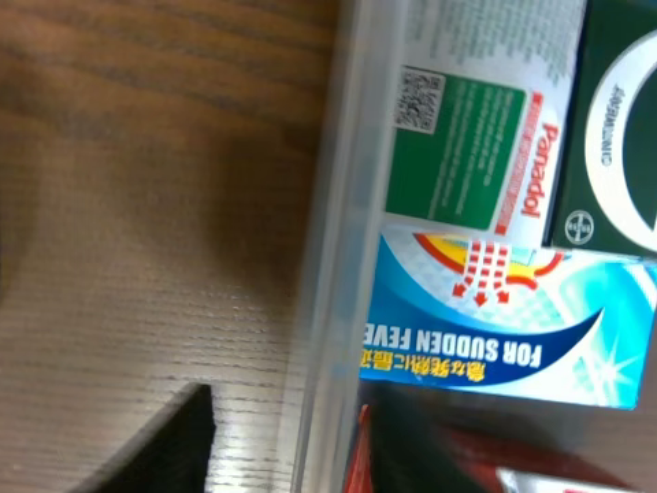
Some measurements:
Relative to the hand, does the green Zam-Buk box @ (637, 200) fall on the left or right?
right
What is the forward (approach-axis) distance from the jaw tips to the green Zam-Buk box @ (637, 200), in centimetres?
3.2 centimetres
